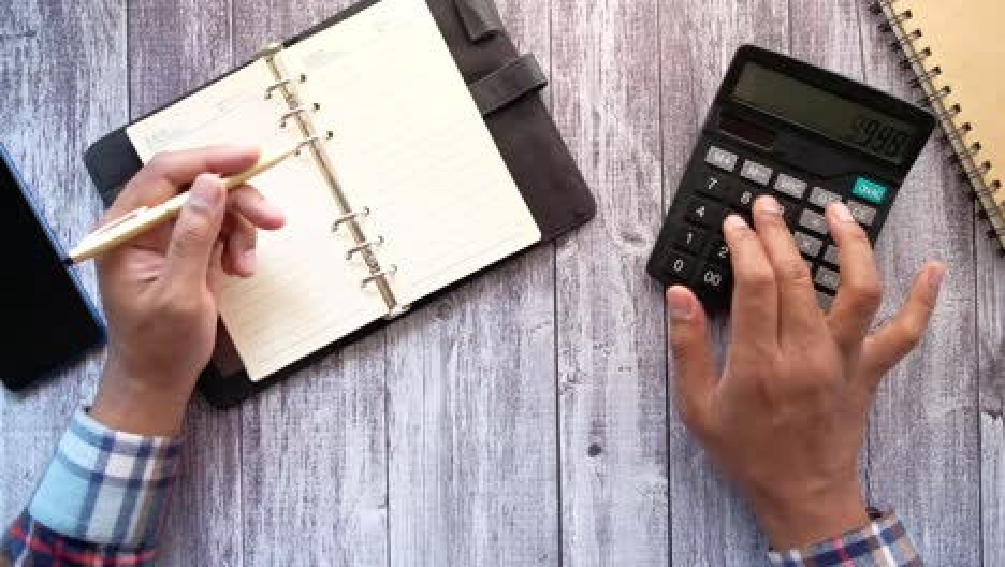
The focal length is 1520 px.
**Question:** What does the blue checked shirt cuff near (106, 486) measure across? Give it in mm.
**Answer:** about 84 millimeters

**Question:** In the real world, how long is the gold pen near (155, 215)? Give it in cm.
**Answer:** about 13.4 centimeters

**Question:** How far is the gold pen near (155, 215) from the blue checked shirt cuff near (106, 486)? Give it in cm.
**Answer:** about 16.0 centimeters

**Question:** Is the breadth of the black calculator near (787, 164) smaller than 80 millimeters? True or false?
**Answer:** false

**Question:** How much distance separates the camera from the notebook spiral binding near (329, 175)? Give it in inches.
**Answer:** about 34.3 inches

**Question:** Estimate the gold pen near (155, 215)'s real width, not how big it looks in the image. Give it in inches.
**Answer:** about 0.4 inches

